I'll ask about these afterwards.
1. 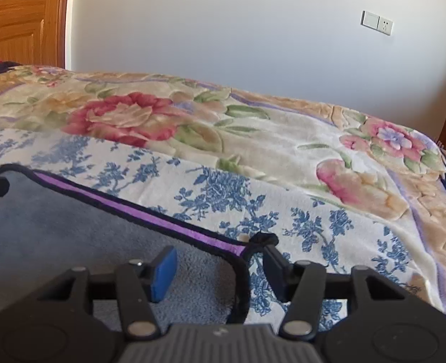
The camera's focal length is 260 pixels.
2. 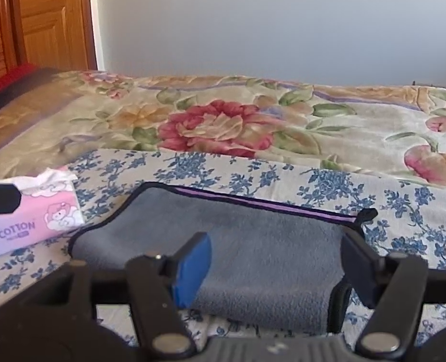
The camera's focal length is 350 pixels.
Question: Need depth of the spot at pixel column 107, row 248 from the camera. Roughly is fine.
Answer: approximately 14 in

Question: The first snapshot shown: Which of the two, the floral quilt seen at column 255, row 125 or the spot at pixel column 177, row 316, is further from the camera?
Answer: the floral quilt seen at column 255, row 125

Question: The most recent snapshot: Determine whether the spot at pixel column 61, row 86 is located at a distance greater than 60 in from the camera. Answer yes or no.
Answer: no

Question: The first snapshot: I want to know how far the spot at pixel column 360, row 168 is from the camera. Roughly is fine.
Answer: approximately 17 in

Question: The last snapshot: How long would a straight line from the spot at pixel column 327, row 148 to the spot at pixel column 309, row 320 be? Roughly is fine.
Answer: approximately 16 in

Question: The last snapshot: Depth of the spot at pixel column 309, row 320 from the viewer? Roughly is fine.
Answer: approximately 10 in

